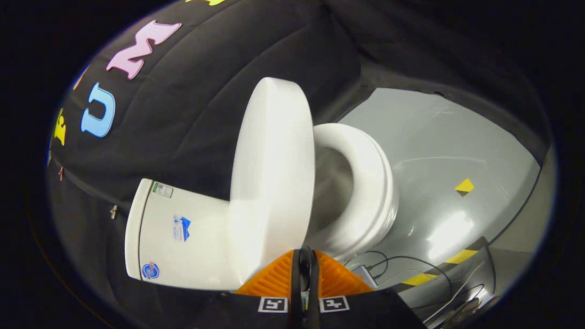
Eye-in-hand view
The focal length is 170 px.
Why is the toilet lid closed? It isn't closed; the lid is raised.
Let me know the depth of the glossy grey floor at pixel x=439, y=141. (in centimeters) about 47.1 cm
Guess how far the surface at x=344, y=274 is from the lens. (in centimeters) about 8.7 cm
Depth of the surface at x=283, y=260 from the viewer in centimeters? about 11.3 cm
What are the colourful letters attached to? The colourful letters are on the black fabric behind the toilet.
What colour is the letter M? The letter M is pink.
